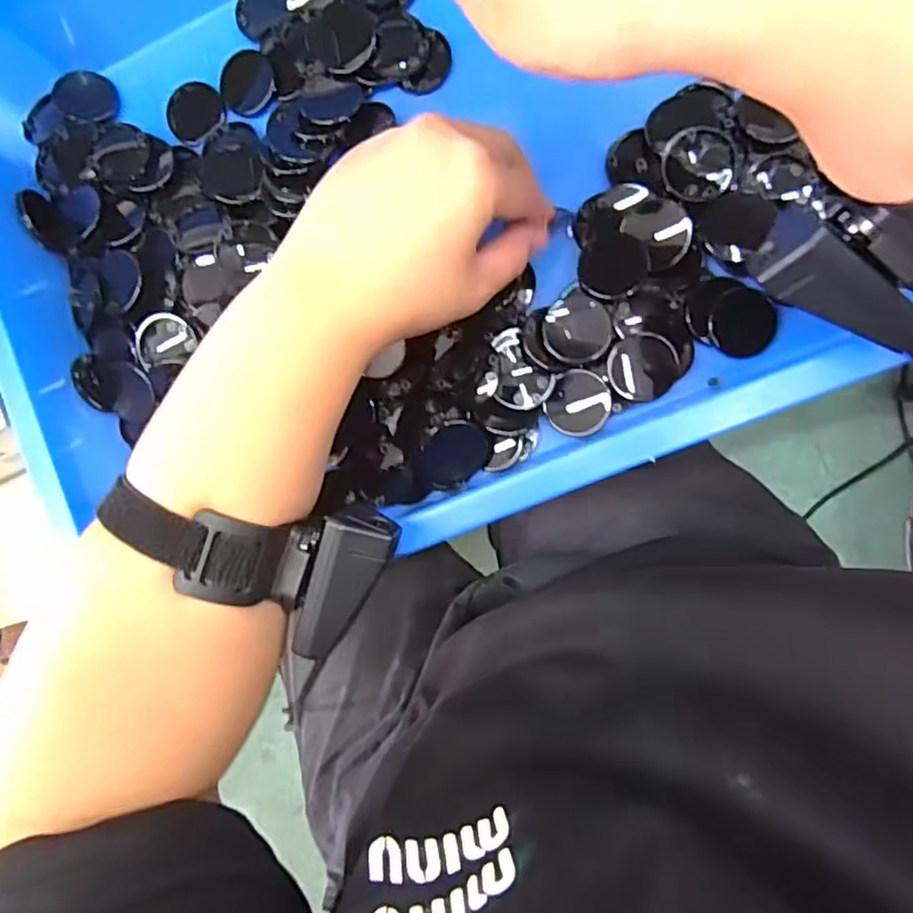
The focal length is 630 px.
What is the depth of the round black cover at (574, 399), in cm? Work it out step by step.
Edges: (544, 405), (613, 405)
Actual size ~ 3.9 cm
Size in the image = 613 - 544 = 69 px
Distance = focal length * actual size / size in the image = 630 * 3.9 / 69 = 35.6 cm
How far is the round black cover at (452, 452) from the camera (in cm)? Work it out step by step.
Edges: (424, 479), (485, 430)
Actual size ~ 4.5 cm
Size in the image = sqrt((485 - 424)**2 + (479 - 430)**2) = 78 px
Distance = focal length * actual size / size in the image = 630 * 4.5 / 78 = 36.3 cm
